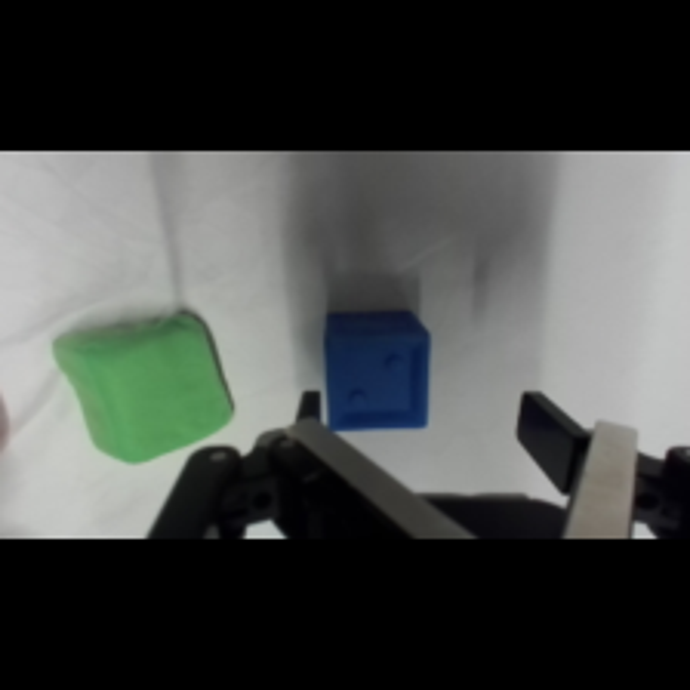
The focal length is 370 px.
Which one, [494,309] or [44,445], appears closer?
[494,309]

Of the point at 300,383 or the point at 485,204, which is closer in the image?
the point at 485,204

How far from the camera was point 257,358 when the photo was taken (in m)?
0.240

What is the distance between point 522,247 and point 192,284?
0.653 ft

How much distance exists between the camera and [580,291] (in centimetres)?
22.8

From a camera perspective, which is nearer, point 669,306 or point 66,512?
point 669,306

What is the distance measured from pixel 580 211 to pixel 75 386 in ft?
1.050

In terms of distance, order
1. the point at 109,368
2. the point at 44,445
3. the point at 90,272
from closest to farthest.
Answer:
the point at 109,368 → the point at 90,272 → the point at 44,445

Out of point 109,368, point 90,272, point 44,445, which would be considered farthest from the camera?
point 44,445

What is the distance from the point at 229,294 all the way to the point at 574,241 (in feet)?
0.684

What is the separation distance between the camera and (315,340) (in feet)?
0.775

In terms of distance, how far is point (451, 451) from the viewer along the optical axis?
259 millimetres

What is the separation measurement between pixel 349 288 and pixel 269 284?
49mm

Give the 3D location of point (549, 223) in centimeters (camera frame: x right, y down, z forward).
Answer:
(11.9, -7.4, 21.7)

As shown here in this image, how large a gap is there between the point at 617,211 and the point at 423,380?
0.508 feet

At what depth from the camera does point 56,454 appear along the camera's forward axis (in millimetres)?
260

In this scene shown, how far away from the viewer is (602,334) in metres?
0.235

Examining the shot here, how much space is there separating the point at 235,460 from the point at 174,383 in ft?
0.443

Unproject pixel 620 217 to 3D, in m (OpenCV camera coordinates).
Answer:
(0.159, -0.077, 0.216)

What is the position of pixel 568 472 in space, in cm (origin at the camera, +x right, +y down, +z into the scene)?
(7.1, 3.9, 11.9)

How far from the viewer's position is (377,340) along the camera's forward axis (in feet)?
0.598

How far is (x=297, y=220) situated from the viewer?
0.710 ft

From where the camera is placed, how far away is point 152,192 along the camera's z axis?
21.2cm
